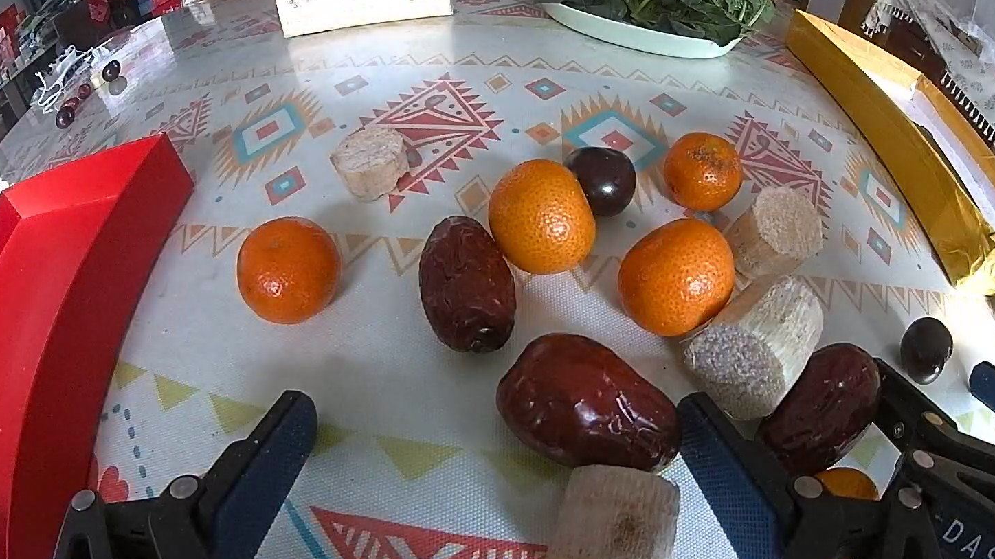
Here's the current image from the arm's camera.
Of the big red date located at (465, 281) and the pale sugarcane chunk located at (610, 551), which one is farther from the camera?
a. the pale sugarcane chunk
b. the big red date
b
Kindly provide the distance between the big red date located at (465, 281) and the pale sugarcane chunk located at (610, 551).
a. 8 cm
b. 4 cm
a
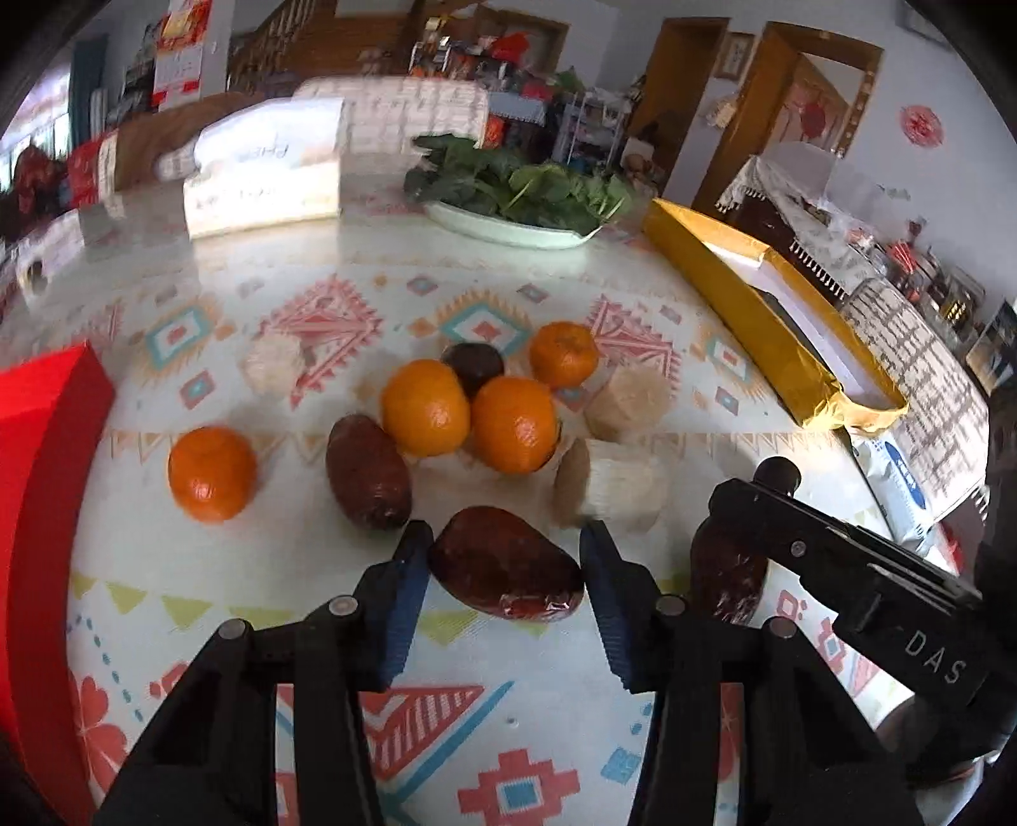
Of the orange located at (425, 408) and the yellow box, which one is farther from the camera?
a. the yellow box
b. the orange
a
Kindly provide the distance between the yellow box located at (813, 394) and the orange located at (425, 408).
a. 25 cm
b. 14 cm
a
